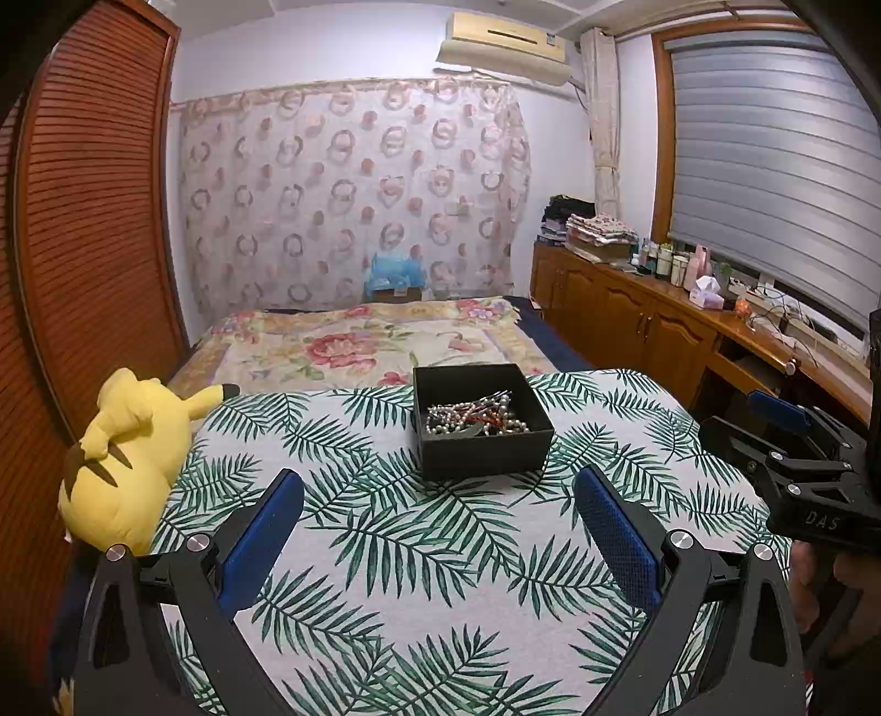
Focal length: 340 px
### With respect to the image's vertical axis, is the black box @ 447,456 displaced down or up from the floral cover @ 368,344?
Down

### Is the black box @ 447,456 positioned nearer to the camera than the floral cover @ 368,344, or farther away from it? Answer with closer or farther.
Closer

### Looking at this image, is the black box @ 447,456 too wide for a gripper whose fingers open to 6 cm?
Yes

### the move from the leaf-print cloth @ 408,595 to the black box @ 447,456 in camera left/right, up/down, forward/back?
Right by 3.2 cm, up by 9.5 cm, forward by 8.7 cm

